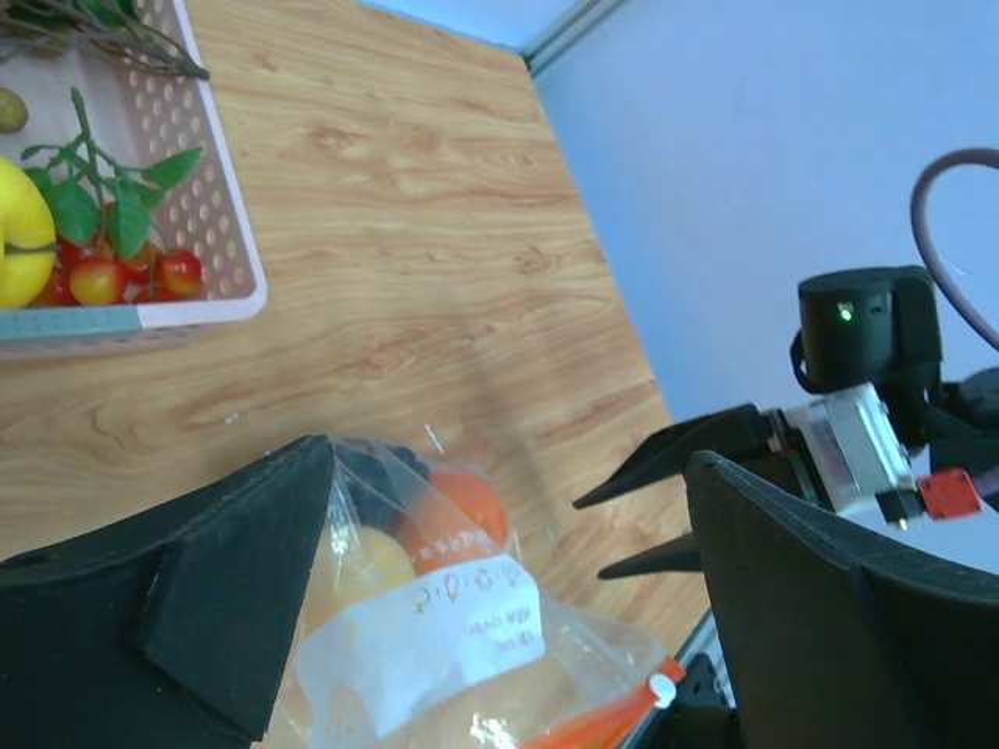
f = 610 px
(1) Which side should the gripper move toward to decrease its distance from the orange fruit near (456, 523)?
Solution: left
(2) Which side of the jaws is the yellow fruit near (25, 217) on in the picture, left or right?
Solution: left
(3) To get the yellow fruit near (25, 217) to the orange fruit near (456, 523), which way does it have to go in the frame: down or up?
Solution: down
